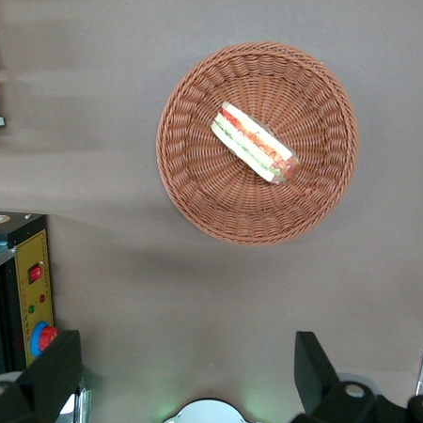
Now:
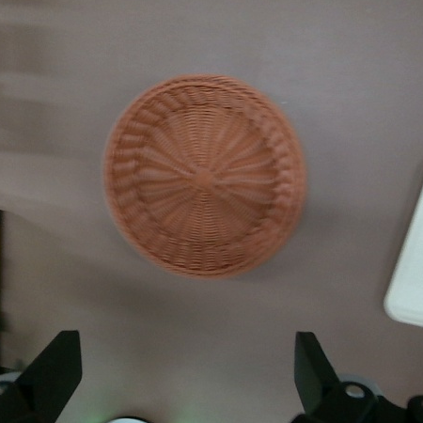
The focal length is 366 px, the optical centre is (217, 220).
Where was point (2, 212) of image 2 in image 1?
[46, 216]
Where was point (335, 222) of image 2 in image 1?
[382, 171]
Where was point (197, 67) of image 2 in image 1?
[233, 39]
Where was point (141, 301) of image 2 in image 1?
[201, 281]
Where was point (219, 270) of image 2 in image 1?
[283, 233]
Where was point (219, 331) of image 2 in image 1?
[282, 296]
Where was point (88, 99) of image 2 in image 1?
[125, 86]
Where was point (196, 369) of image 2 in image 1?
[264, 338]
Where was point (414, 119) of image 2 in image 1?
out of view
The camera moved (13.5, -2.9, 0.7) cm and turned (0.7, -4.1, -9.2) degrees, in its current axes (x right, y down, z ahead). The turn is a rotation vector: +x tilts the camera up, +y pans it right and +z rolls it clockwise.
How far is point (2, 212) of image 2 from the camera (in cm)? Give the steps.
In image 1: (46, 216)
Lens distortion: small
With the camera's turn undone = (46, 216) rotated by (-0.7, 4.1, 9.2) degrees = (79, 196)
Disparity in x = 79 - 2 = 77 px
Pixels from centre = 79 - 217 = -138 px
Depth = (focal length * move right - pixels from centre * move ahead) / disparity = (366 * 13.5 - (-138) * 0.7) / 77 = (4941 - (-96.6)) / 77 = 5037.6 / 77 = 65.4 cm
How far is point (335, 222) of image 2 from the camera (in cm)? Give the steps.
In image 1: (382, 171)
Lens distortion: small
With the camera's turn undone = (382, 171) rotated by (-0.7, 4.1, 9.2) degrees = (420, 204)
Disparity in x = 420 - 335 = 85 px
Pixels from centre = 420 - 217 = 203 px
Depth = (focal length * move right - pixels from centre * move ahead) / disparity = (366 * 13.5 - 203 * 0.7) / 85 = (4941 - 142.1) / 85 = 4798.9 / 85 = 56.5 cm
